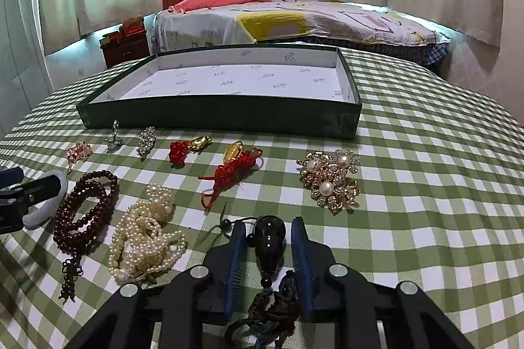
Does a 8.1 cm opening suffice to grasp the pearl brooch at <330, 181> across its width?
yep
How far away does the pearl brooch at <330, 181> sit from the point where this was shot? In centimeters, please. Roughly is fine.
14 cm
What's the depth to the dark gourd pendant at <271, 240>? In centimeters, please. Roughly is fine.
11 cm
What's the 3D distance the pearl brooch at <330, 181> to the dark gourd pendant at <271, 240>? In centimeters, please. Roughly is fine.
6 cm
